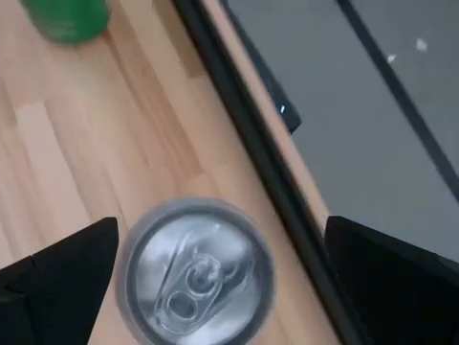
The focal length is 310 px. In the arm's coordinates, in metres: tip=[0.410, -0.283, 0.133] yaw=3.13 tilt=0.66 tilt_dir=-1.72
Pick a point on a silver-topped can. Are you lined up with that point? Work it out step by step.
Silver-topped can: pixel (195, 287)
Going straight down, the gripper lands at: (222, 229)
Offset right in the image ≈ -0.010 m
Offset up in the image ≈ -0.020 m
Image right, in the arm's axes = (cos(yaw), sin(yaw)) = (cos(3.13), sin(3.13)) = (-1.000, 0.012)
Image up, in the arm's axes = (-sin(yaw), cos(yaw)) = (-0.012, -1.000)
Move = offset right × image right + offset up × image up = -0.010 × (-1.000, 0.012) + (-0.020) × (-0.012, -1.000) = (0.010, 0.020) m
Goal = tip + move = (0.410, -0.283) + (0.010, 0.020) = (0.420, -0.263) m
Length of the move = √(0.010² + 0.020²) = 0.022 m
Lined up (within 0.02 m)? 0.022 ≥ 0.02, so no
